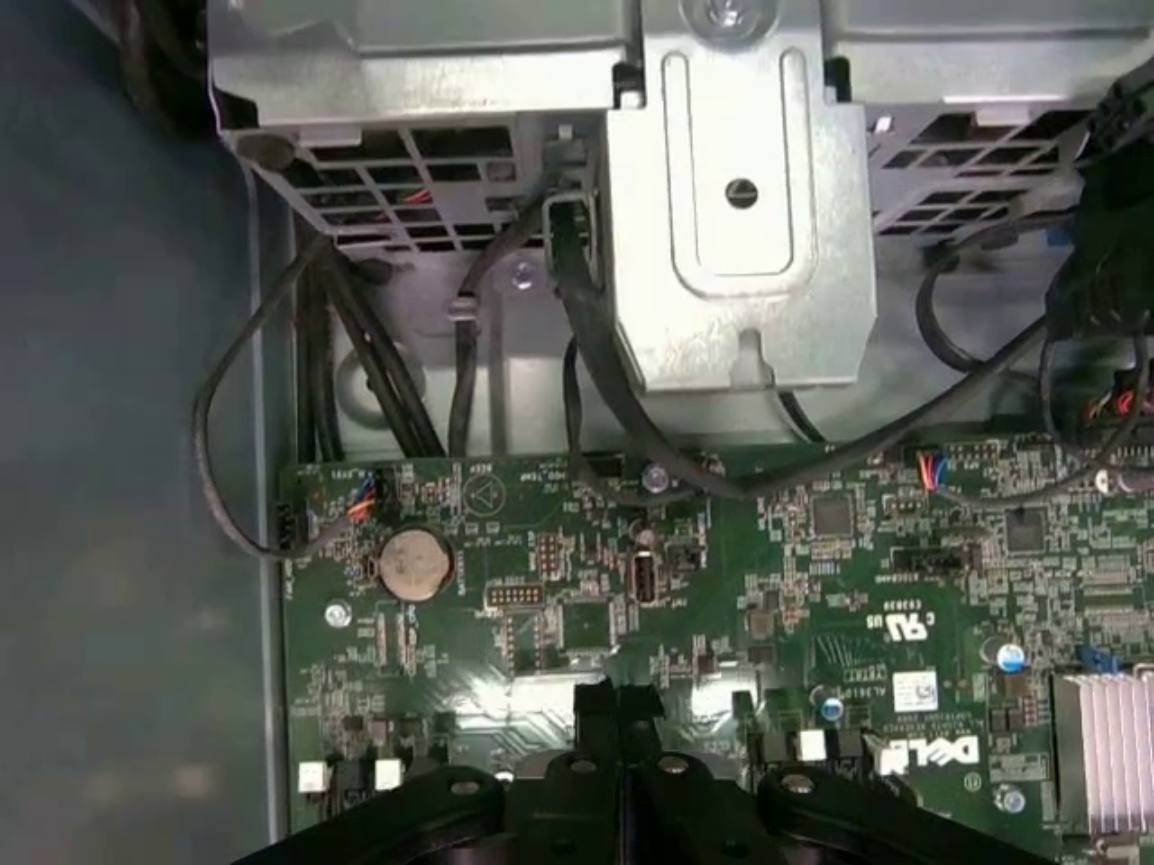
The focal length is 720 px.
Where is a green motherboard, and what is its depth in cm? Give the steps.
Position in the image: (851, 602)
Edge pixels: (285, 625), (1142, 661)
Size in the image = √((1142 - 285)² + (661 - 625)²) = 858 px
Actual size ≈ 25.6 cm
Distance from the camera = focal length × actual size / size in the image = 720 × 25.6 / 858 = 21.5 cm
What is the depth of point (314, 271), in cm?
22.4
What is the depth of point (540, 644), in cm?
21.0
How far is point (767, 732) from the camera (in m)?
0.21
